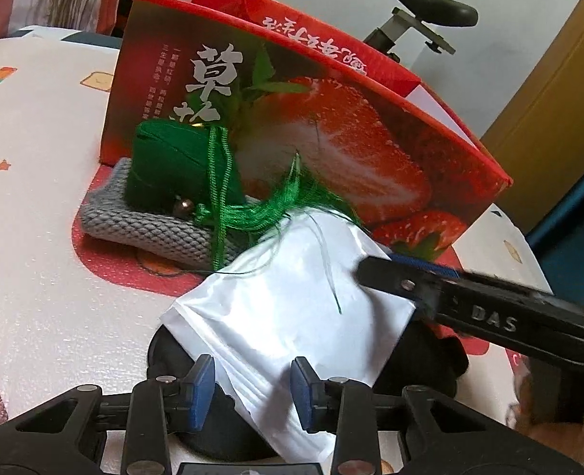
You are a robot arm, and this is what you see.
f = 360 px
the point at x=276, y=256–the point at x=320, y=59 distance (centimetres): 11.7
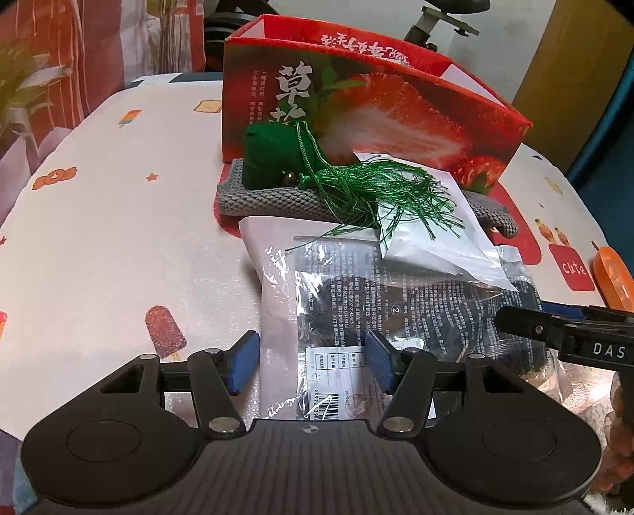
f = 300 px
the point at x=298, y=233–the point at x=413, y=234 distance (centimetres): 7.3
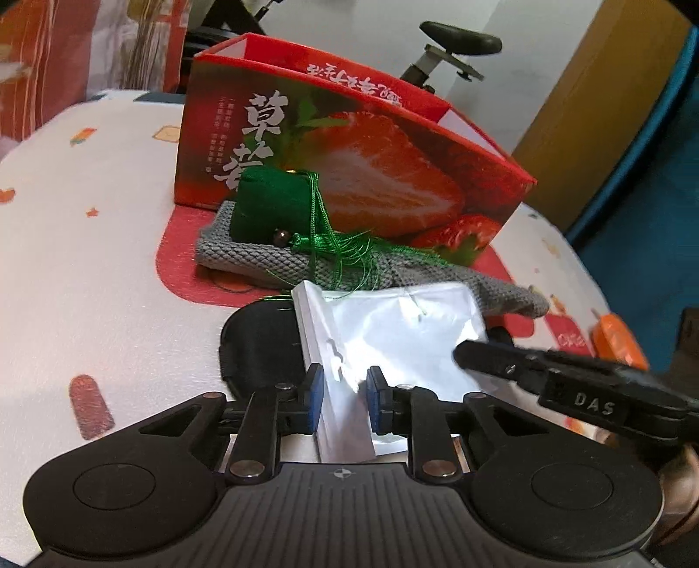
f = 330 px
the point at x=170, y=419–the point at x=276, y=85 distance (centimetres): 19.9
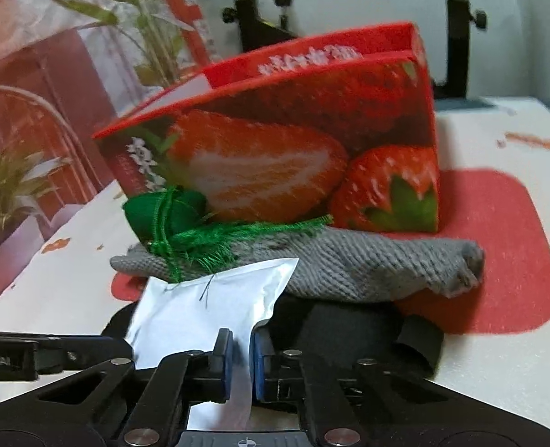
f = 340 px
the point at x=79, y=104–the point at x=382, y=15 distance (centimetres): 93.1
